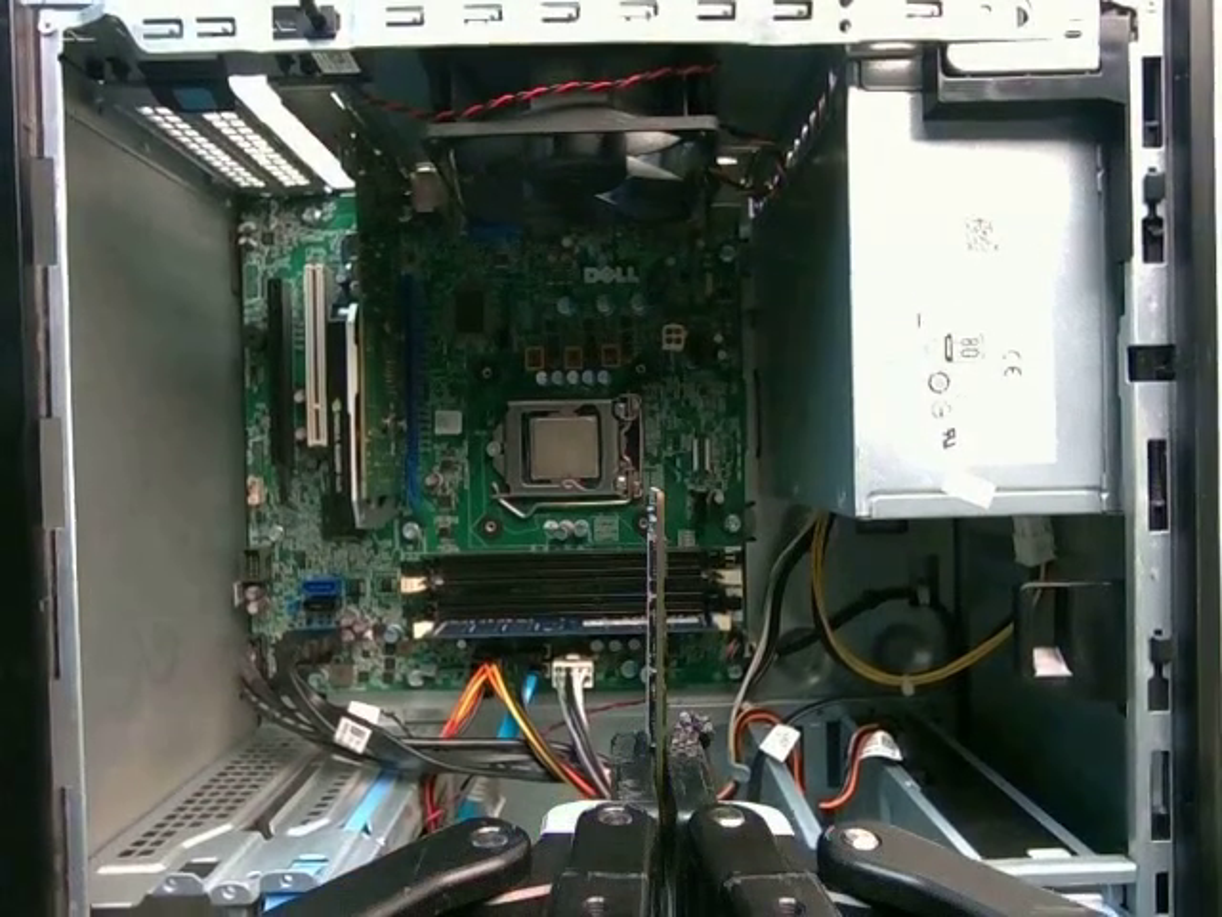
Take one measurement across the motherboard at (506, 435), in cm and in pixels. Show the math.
Actual size ≈ 24.3 cm
Edge pixels: (247, 435), (743, 435)
Size in the image = 743 - 247 = 496 px
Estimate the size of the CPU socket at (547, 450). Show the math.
Actual size ≈ 7.0 cm
Edge pixels: (495, 452), (640, 447)
Size in the image = √((640 - 495)² + (452 - 447)²) = 145 px
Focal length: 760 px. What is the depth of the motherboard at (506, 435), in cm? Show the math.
Distance = focal length × actual size / size in the image = 760 × 24.3 / 496 = 37.2 cm
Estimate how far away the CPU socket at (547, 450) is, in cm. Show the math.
Distance = focal length × actual size / size in the image = 760 × 7.0 / 145 = 36.7 cm
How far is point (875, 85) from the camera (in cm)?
22.6
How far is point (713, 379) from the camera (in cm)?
37.1
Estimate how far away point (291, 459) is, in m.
0.36
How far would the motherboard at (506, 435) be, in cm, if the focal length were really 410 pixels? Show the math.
Distance = focal length × actual size / size in the image = 410 × 24.3 / 496 = 20.1 cm
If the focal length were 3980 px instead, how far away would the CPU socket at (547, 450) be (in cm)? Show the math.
Distance = focal length × actual size / size in the image = 3980 × 7.0 / 145 = 192.1 cm
